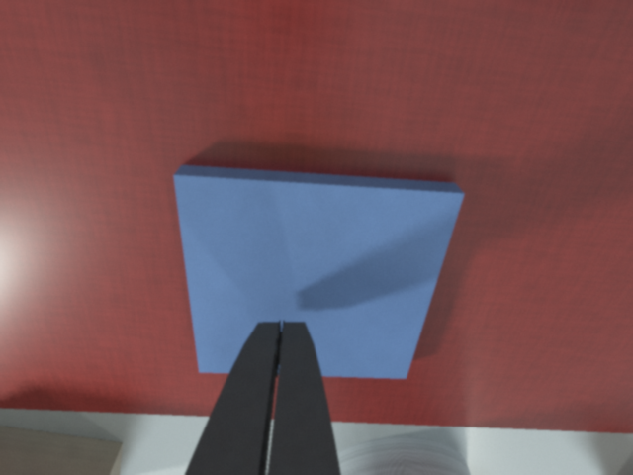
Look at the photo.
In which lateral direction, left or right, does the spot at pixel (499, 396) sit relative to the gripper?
right
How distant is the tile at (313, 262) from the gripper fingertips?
0.027 m
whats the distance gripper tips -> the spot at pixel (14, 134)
0.100 m
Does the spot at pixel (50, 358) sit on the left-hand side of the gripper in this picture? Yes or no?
yes
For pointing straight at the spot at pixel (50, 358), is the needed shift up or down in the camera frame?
down
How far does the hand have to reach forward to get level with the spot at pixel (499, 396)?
0.019 m
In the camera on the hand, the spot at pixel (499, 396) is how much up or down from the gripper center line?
down: 0.061 m
